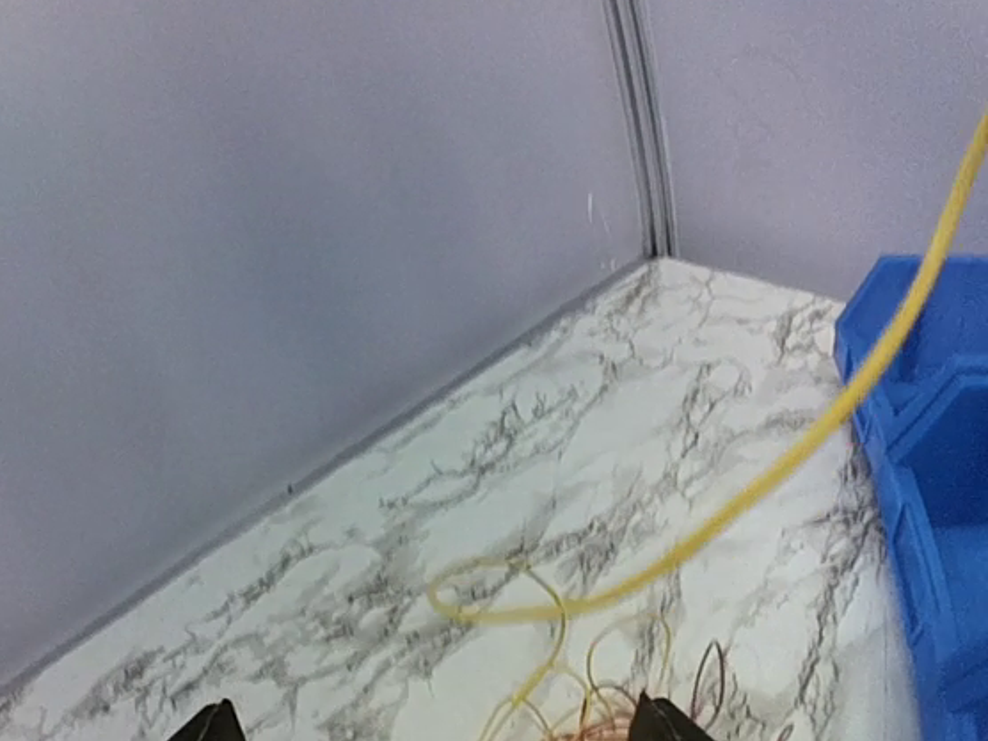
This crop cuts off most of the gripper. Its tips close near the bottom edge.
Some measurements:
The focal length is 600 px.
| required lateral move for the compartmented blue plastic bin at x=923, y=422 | right |
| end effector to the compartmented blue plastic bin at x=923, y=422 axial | 0.17 m |
